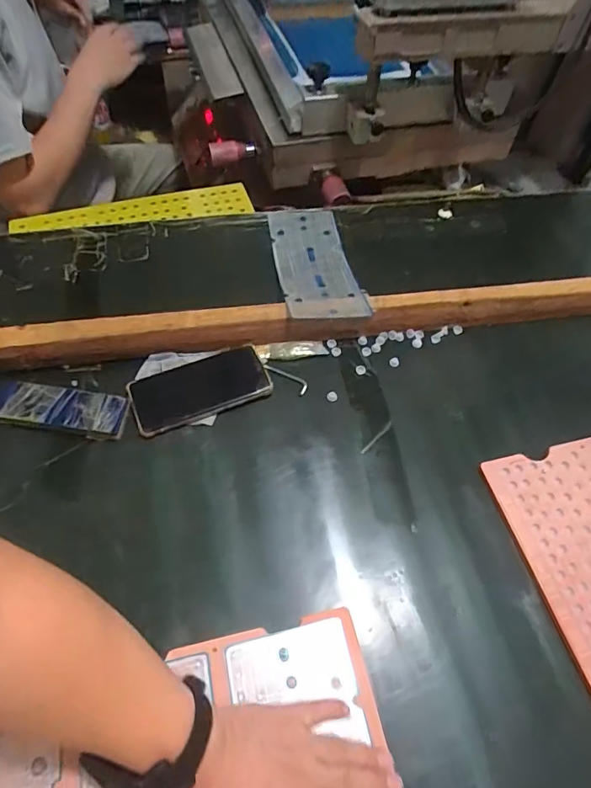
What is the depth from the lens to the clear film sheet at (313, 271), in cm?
68.0
